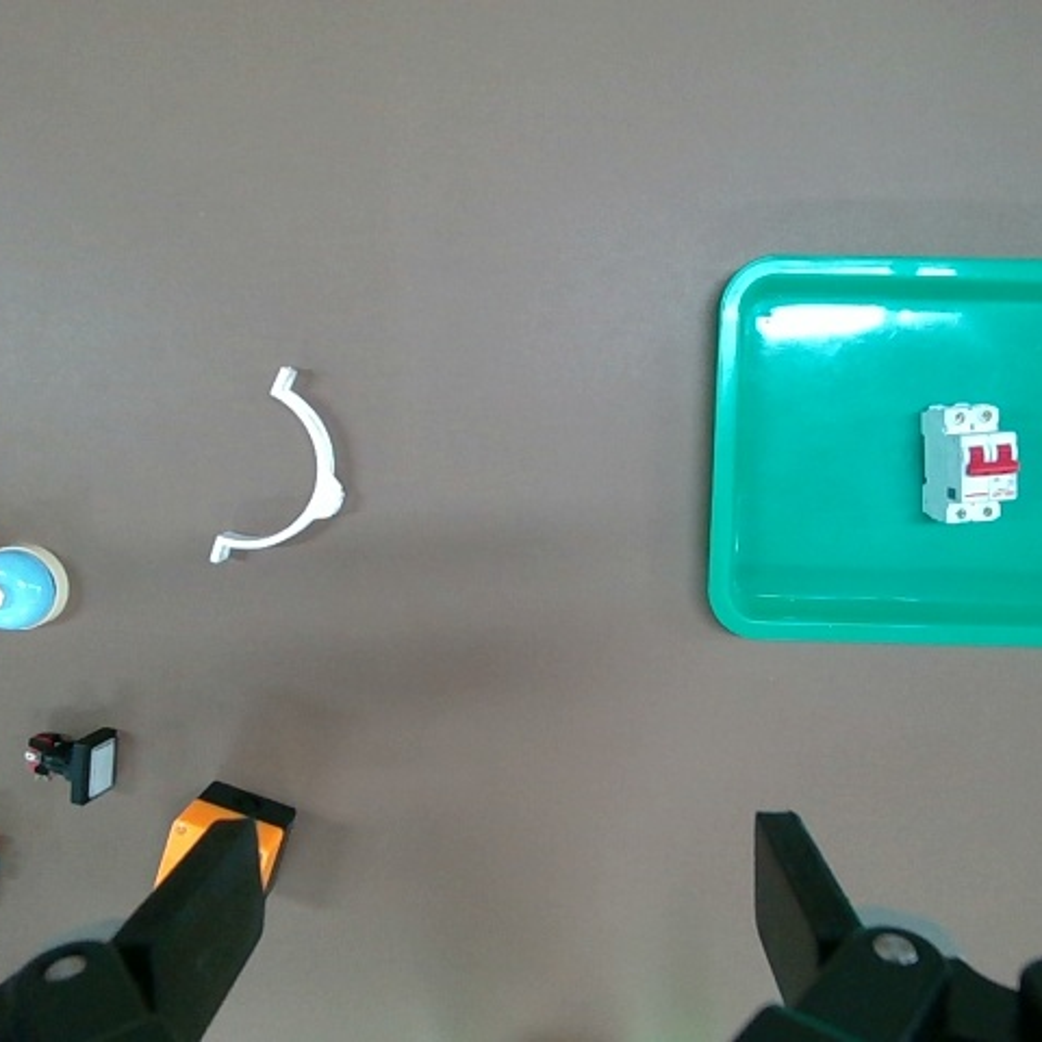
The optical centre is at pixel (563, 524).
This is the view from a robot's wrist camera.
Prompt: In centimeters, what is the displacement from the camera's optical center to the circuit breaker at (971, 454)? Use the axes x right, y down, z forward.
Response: [26.0, -4.4, 53.2]

